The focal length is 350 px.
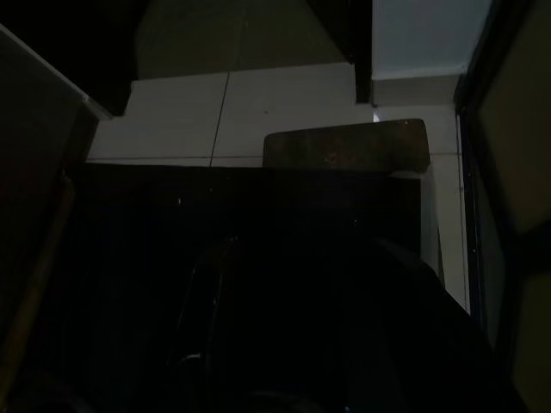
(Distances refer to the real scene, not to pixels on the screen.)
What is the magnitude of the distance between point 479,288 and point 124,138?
101.1cm

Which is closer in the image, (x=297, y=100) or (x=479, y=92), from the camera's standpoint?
(x=479, y=92)

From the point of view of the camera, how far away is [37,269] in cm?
93.1

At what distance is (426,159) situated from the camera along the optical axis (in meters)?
0.801

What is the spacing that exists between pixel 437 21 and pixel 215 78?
2.086 feet

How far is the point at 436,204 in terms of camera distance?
0.765 m

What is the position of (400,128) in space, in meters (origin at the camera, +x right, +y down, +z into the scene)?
(0.308, -0.184, 0.843)

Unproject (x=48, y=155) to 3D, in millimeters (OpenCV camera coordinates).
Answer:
(-592, -130, 920)

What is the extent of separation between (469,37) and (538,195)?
1.107 ft

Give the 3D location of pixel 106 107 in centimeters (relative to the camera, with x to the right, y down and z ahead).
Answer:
(-50.4, -29.5, 105.2)

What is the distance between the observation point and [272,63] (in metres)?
1.040

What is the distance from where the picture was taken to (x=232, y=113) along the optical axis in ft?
3.250

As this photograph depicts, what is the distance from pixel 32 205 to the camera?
885 millimetres

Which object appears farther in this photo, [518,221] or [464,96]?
[464,96]

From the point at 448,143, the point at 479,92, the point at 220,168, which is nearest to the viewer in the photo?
the point at 479,92

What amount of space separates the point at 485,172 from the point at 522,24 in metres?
0.290

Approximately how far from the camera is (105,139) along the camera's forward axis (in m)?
1.080

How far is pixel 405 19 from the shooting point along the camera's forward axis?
65.2 cm

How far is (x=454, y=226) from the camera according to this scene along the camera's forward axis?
74.1 centimetres

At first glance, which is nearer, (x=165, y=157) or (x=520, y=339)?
(x=520, y=339)

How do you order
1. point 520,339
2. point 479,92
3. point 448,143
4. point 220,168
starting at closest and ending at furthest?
point 520,339, point 479,92, point 448,143, point 220,168

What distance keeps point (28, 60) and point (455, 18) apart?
964mm

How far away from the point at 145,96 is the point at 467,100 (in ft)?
2.980
